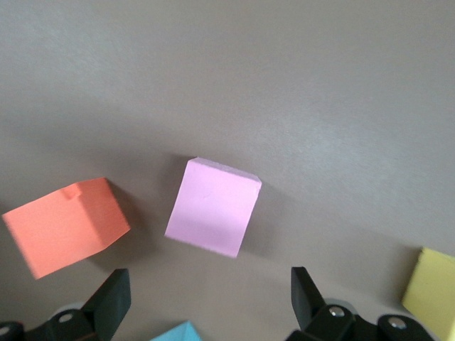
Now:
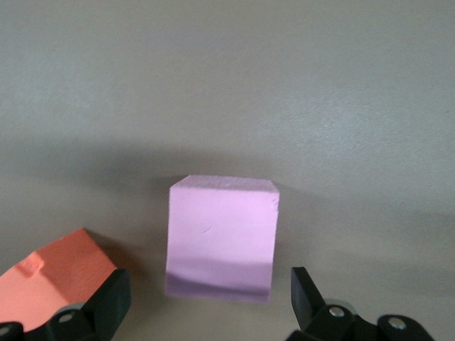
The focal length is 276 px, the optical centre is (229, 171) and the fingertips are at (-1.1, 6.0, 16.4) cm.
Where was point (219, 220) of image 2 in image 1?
[216, 192]
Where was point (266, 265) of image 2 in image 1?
[240, 231]
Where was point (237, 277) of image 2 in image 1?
[218, 235]
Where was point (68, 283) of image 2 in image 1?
[93, 212]
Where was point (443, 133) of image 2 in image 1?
[389, 173]
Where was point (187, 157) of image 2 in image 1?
[200, 143]
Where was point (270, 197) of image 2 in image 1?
[255, 184]
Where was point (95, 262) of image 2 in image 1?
[110, 205]
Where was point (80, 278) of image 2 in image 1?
[101, 212]
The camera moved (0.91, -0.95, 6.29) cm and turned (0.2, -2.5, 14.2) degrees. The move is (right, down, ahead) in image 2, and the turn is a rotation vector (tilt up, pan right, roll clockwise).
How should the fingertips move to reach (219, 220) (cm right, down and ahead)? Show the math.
Match in image 1: (216, 192)
Lens distortion: small
Corrected for the turn = (216, 192) rotated by (-0.2, 2.5, -14.2) degrees = (234, 194)
Disparity in y = 194 - 220 = -26 px
Pixels from centre = 194 - 171 = 23 px
Depth = (focal length * move down - pixels from centre * move ahead) / disparity = (276 * (-0.95) - 23 * 6.29) / (-26) = (-262.2 - 144.67) / (-26) = -406.87 / (-26) = 15.6 cm
Right of the camera = (x - centre x) * depth / focal length = (219 - 229) * 15.6 / 276 = -0.6 cm
Down from the camera = (y - centre y) * depth / focal length = (220 - 171) * 15.6 / 276 = 2.8 cm
Offset = (right, down, depth) - fingertips = (-0.6, 2.8, 15.6) - (-1.1, 6.0, 16.4) = (0.5, -3.2, -0.8) cm
Would the fingertips close on that exact spot? no
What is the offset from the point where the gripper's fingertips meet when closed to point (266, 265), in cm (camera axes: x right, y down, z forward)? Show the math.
Match in image 1: (240, 231)
Lens distortion: small
Corrected for the turn = (240, 231) rotated by (-0.2, 2.5, -14.2) degrees = (267, 226)
Disparity in y = 226 - 265 = -39 px
Pixels from centre = 226 - 171 = 55 px
Depth = (focal length * move down - pixels from centre * move ahead) / disparity = (276 * (-0.95) - 55 * 6.29) / (-39) = (-262.2 - 345.95) / (-39) = -608.15 / (-39) = 15.6 cm
Right of the camera = (x - centre x) * depth / focal length = (266 - 229) * 15.6 / 276 = 2.1 cm
Down from the camera = (y - centre y) * depth / focal length = (265 - 171) * 15.6 / 276 = 5.3 cm
Offset = (right, down, depth) - fingertips = (2.1, 5.3, 15.6) - (-1.1, 6.0, 16.4) = (3.2, -0.7, -0.8) cm
Would the fingertips close on that exact spot? maybe
